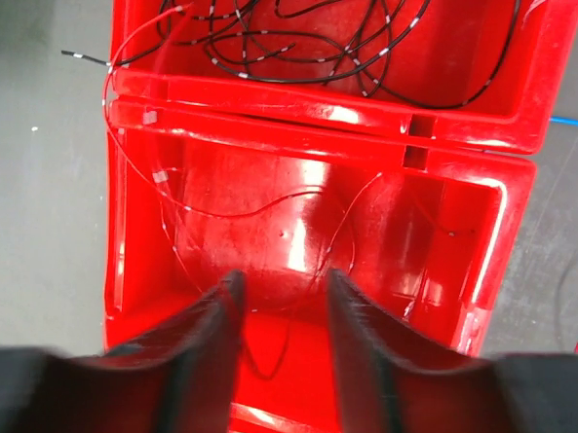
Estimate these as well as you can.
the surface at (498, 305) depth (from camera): 196 mm
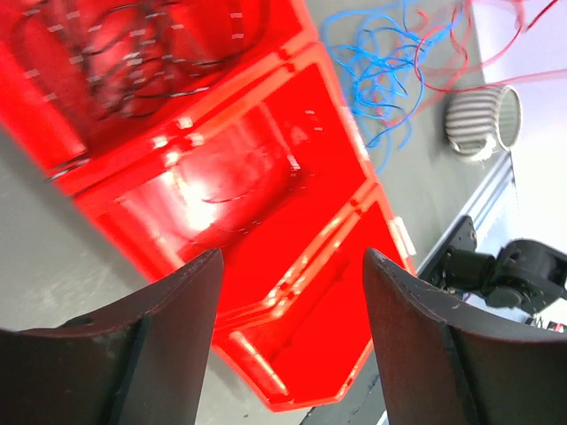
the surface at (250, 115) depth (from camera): 294 mm
